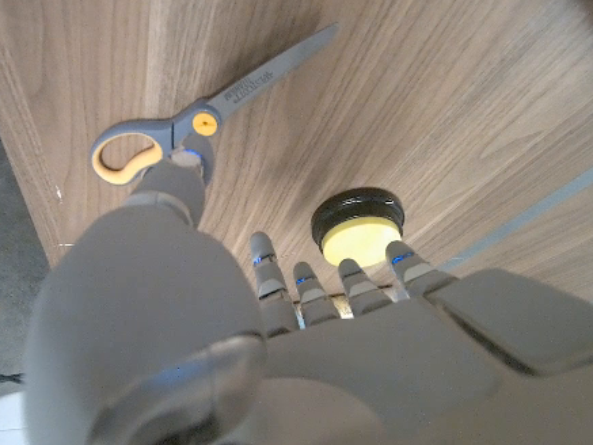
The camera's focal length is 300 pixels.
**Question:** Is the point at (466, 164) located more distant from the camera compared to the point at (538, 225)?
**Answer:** no

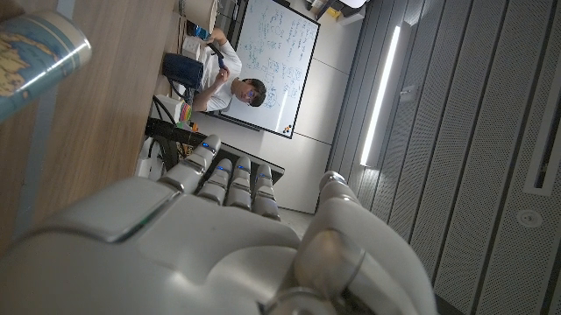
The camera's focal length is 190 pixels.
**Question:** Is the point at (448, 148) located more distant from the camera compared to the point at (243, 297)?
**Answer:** yes

